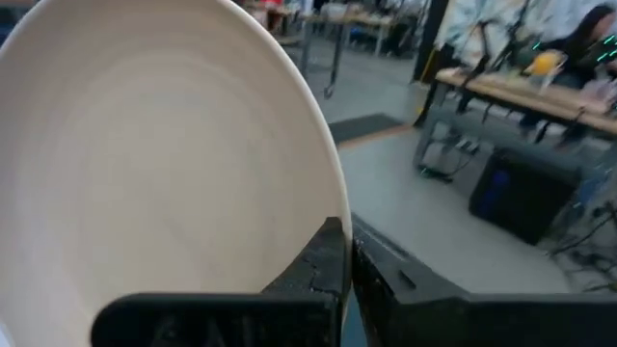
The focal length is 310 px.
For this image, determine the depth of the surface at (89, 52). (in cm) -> approx. 13cm
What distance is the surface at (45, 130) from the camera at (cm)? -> approx. 14cm
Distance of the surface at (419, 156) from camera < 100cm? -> no
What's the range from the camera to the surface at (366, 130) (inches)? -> approx. 124in
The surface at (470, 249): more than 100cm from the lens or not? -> yes
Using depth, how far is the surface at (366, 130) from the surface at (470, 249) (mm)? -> approx. 1594mm
